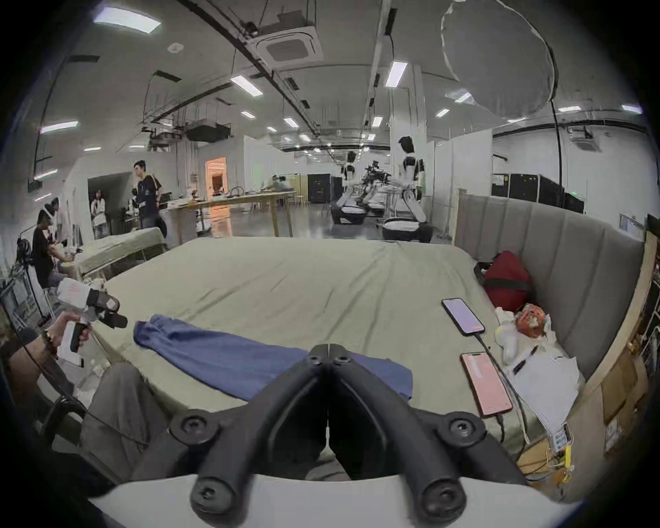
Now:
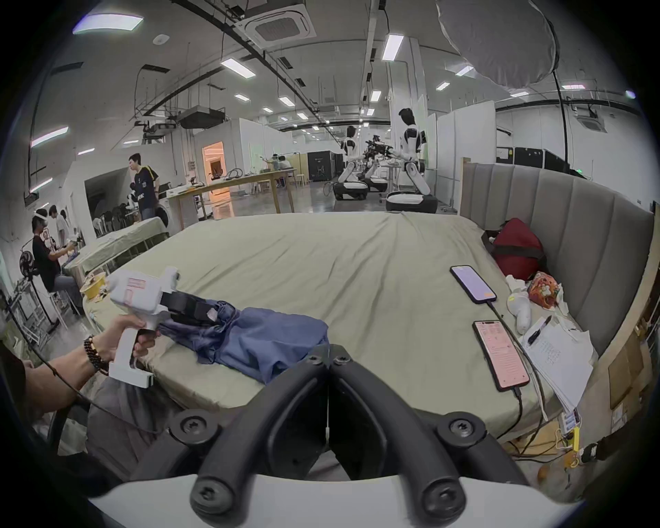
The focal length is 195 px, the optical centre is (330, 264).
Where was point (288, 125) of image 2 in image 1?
[290, 146]
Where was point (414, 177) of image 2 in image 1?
[411, 204]
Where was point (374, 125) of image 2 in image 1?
[374, 150]
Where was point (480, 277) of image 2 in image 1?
[470, 310]
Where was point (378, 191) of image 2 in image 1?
[375, 216]
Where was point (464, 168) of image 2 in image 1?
[460, 199]
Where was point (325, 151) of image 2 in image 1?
[325, 174]
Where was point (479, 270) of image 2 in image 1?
[469, 303]
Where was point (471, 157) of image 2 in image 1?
[467, 188]
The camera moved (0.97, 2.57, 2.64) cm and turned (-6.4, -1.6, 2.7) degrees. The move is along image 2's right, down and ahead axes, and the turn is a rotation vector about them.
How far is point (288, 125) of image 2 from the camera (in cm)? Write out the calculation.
Same point in image 1: (290, 146)
Lens distortion: too large to triangulate
Depth by eye ≈ 695.8 cm
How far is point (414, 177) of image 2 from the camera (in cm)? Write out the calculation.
Same point in image 1: (411, 204)
Lens distortion: too large to triangulate
Depth by eye ≈ 227.3 cm
